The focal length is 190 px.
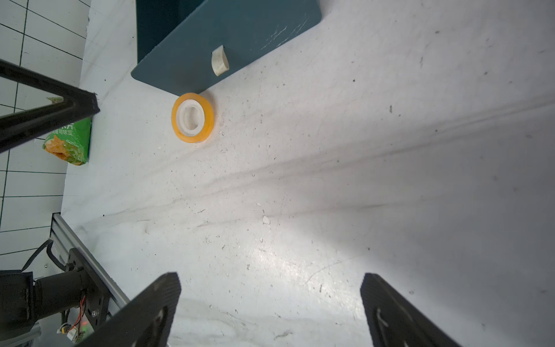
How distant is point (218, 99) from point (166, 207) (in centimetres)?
15.3

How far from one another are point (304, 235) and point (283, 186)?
43 millimetres

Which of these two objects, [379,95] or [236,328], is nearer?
[379,95]

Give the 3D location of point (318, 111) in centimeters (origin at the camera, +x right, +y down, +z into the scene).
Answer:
(4.0, -4.9, 16.3)

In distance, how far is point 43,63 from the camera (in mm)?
488

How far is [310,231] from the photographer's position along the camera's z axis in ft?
0.52

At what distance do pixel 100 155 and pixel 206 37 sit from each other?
0.39m

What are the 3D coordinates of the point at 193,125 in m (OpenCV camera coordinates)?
(-0.097, -0.056, 0.242)

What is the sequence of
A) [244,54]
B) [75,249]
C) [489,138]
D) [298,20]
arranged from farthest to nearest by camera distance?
[75,249] > [244,54] > [298,20] > [489,138]

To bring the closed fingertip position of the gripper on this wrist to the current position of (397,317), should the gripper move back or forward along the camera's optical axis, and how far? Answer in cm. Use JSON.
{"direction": "back", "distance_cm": 2.3}

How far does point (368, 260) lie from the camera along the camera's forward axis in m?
0.14

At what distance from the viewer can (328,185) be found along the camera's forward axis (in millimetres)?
155

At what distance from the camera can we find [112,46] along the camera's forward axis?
41.1cm

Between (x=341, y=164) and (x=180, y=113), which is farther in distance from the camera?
(x=180, y=113)

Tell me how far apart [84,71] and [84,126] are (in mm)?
182

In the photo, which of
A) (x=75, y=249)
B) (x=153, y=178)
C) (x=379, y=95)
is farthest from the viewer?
(x=75, y=249)

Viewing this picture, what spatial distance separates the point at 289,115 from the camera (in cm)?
17.7

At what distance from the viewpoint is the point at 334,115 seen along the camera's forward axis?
0.16 metres

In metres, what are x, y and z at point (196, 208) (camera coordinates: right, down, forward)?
(-0.089, 0.039, 0.234)

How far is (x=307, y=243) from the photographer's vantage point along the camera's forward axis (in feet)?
0.53

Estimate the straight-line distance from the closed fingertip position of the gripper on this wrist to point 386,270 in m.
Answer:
0.09

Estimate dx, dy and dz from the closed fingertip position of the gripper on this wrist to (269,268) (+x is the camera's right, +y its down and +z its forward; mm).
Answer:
(-2, 30, 82)

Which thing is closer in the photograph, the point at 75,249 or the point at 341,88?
the point at 341,88

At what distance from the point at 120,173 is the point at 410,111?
427mm

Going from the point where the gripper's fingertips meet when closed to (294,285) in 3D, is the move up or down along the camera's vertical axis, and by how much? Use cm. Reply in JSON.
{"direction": "down", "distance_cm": 3.7}

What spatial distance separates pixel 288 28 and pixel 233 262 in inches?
8.33

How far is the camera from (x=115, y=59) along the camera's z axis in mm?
399
